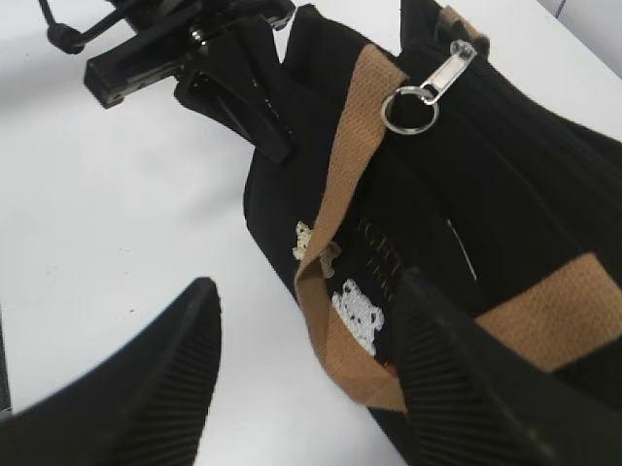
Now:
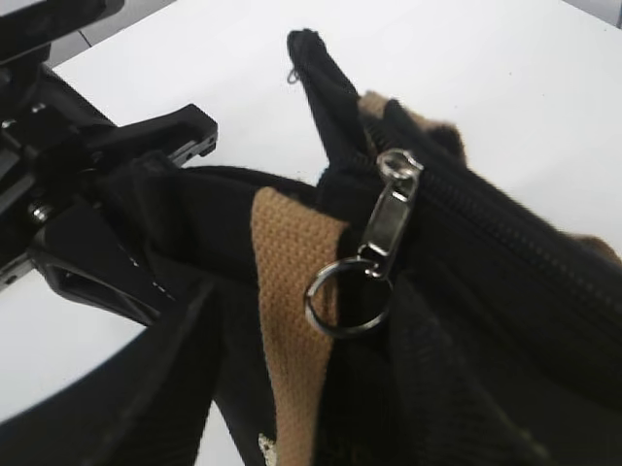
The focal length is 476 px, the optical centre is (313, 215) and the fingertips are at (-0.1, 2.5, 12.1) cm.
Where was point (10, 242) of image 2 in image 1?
[171, 49]
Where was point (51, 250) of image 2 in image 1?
[208, 59]
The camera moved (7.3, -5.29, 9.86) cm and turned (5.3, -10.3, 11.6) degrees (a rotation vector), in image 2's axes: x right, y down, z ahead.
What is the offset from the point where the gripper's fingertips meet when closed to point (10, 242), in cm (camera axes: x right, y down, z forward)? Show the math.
Match in image 1: (171, 49)
Lens distortion: small
Corrected for the turn = (171, 49) rotated by (-5.3, 10.3, -11.6) degrees = (238, 124)
Shift in x = 238 - 10 = 228 px
Pixels from centre = 238 - 313 = -75 px
Depth = (focal length · move right - pixels from centre · move ahead) / shift = (476 · 7.3 - (-75) · 9.86) / 228 = (3474.8 - (-739.5)) / 228 = 4214.3 / 228 = 18.5 cm
Right of the camera = (x - centre x) · depth / focal length = (10 - 313) · 18.5 / 476 = -11.8 cm
Down from the camera = (y - centre y) · depth / focal length = (242 - 215) · 18.5 / 476 = 1.0 cm
Offset = (right, down, depth) - fingertips = (-11.8, 1.0, 18.5) - (-0.1, 2.5, 12.1) = (-11.7, -1.5, 6.4) cm
Is that point where the fingertips would close? no
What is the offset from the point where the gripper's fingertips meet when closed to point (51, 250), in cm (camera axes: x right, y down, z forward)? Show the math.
Match in image 1: (208, 59)
Lens distortion: small
Corrected for the turn = (208, 59) rotated by (-5.3, 10.3, -11.6) degrees = (273, 124)
Shift in x = 273 - 51 = 222 px
Pixels from centre = 273 - 313 = -40 px
Depth = (focal length · move right - pixels from centre · move ahead) / shift = (476 · 7.3 - (-40) · 9.86) / 222 = (3474.8 - (-394.4)) / 222 = 3869.2 / 222 = 17.4 cm
Right of the camera = (x - centre x) · depth / focal length = (51 - 313) · 17.4 / 476 = -9.6 cm
Down from the camera = (y - centre y) · depth / focal length = (250 - 215) · 17.4 / 476 = 1.3 cm
Offset = (right, down, depth) - fingertips = (-9.6, 1.3, 17.4) - (-0.1, 2.5, 12.1) = (-9.5, -1.2, 5.3) cm
Is that point where the fingertips would close? no
